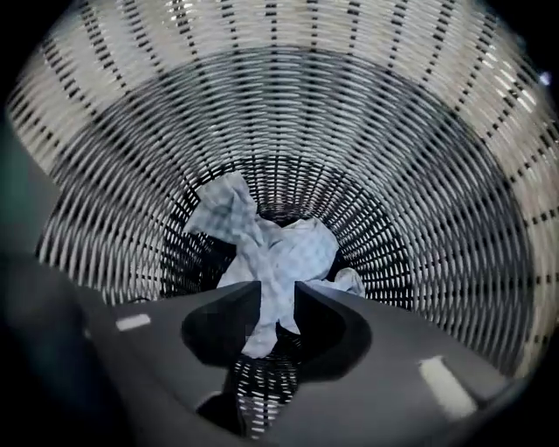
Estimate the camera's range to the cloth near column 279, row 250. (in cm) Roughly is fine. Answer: Close to 18 centimeters.
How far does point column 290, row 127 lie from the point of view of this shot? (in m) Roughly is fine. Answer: Maybe 0.15 meters.
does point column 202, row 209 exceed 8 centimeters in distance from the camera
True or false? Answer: True.
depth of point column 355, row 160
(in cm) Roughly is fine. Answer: The camera is 15 centimeters from point column 355, row 160.
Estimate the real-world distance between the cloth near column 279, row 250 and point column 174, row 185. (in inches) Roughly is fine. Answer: Looks like 7 inches.
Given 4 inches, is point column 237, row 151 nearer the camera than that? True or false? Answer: False.
